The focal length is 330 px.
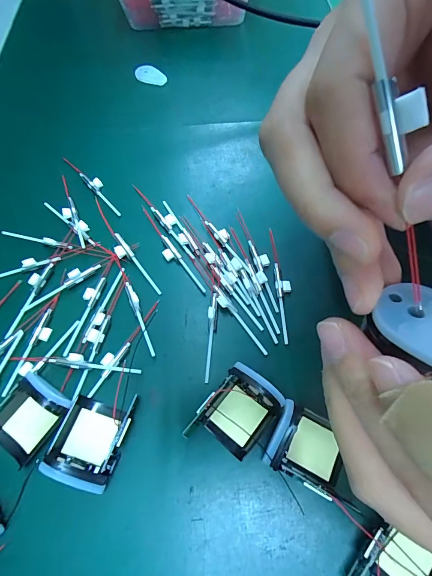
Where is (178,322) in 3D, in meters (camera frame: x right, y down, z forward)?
(-0.026, 0.024, 0.228)

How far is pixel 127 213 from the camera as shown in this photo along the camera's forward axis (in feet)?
0.891

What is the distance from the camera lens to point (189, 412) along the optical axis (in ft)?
0.658

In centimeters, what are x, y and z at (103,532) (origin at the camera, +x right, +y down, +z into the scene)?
(-6.0, 13.0, 17.6)

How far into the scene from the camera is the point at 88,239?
254mm

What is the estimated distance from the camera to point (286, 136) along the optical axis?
0.097 metres

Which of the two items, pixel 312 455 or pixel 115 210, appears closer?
pixel 312 455

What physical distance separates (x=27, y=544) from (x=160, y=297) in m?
0.153

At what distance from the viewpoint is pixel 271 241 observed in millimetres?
254

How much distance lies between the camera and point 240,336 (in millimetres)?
223

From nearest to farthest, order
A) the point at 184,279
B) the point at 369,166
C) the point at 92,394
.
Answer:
the point at 369,166, the point at 92,394, the point at 184,279

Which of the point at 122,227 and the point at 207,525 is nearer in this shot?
the point at 207,525

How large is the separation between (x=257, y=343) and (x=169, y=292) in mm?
72

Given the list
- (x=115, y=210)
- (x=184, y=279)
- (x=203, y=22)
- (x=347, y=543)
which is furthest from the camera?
(x=203, y=22)

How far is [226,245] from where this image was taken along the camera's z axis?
0.249m

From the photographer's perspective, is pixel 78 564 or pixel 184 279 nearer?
pixel 78 564

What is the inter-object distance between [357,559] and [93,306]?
0.209 metres

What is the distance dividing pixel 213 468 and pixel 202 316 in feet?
0.303

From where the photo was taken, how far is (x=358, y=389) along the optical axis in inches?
3.66

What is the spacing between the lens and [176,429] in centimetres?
19.6

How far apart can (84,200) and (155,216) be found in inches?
2.39

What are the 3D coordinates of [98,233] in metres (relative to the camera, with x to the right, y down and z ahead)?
(-0.092, -0.043, 0.259)

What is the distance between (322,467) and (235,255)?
14.4 centimetres
